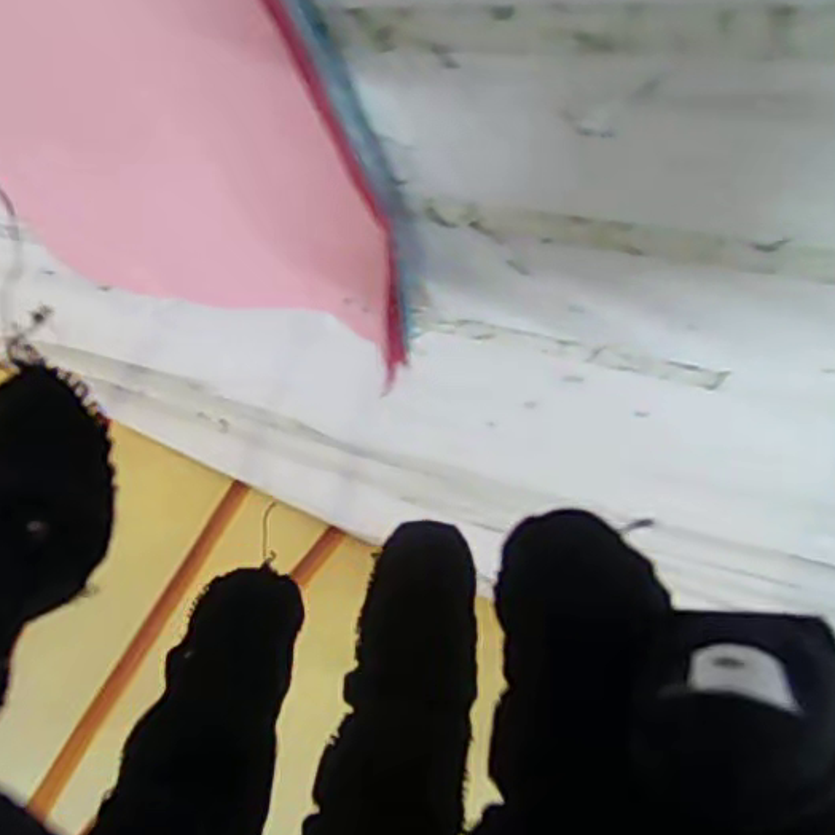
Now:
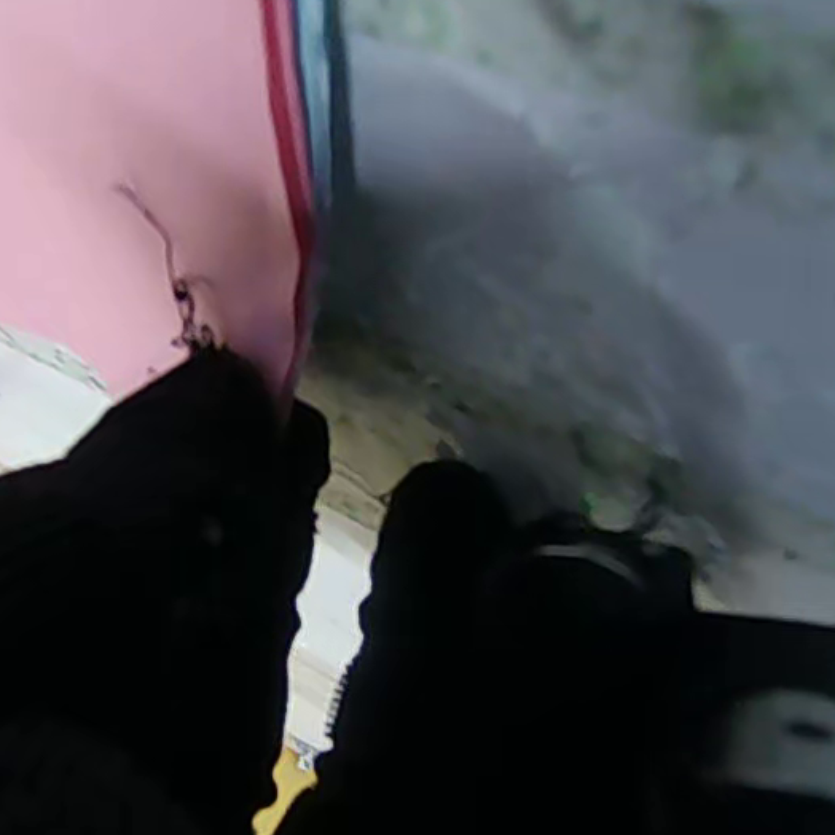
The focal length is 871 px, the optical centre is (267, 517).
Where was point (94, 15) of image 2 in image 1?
[148, 76]
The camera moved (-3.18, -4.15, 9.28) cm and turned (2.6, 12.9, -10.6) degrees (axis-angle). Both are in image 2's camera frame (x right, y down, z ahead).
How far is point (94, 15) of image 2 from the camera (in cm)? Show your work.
Same point in image 1: (148, 76)
Lens distortion: small
Corrected for the turn = (148, 76) rotated by (-2.6, -12.9, 10.6) degrees = (29, 72)
Disparity in x = 29 − 94 = -65 px
Pixels from centre = 29 − 267 = -238 px
Depth = (focal length × move right − pixels from centre × move ahead) ÷ disparity = (871 × (-3.18) − (-238) × 9.28) ÷ (-65) = (-2769.78 − (-2208.64)) ÷ (-65) = -561.14 ÷ (-65) = 8.6 cm
